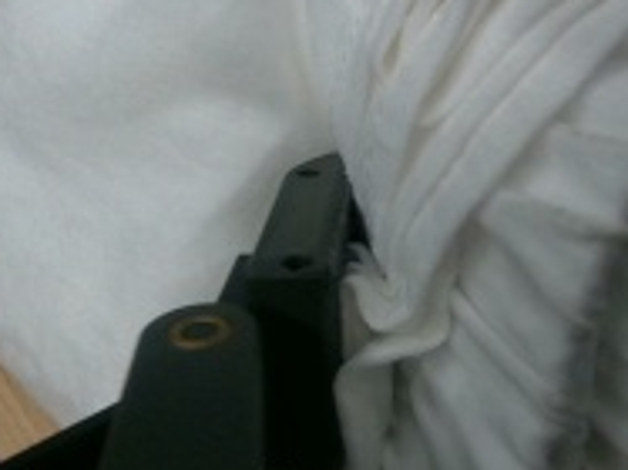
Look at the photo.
Q: Compute the depth of the spot at pixel (565, 223) in camera coordinates. I need it in millimeters.
A: 62
Q: Measure the straight-line distance from the spot at pixel (183, 246) to the spot at pixel (565, 223). I need it in millimeters.
A: 68
Q: how far the spot at pixel (367, 229) from the spot at pixel (122, 256)
I need it in millimeters.
A: 54
Q: What depth does the camera see the spot at pixel (314, 226) at? I need it in millimeters.
A: 83
Q: I need to know which is nearer the camera, the spot at pixel (367, 229) or the spot at pixel (183, 246).
A: spot at pixel (367, 229)
Q: How far would I have to move to get from the spot at pixel (314, 226) to the spot at pixel (491, 41) in a straight line? I need it in millimeters.
A: 29
Q: So which is further, the spot at pixel (122, 256) or the spot at pixel (391, 417)?
A: spot at pixel (122, 256)
Q: What distance separates the spot at pixel (491, 41) from the camera? I need it in millimeters.
A: 66
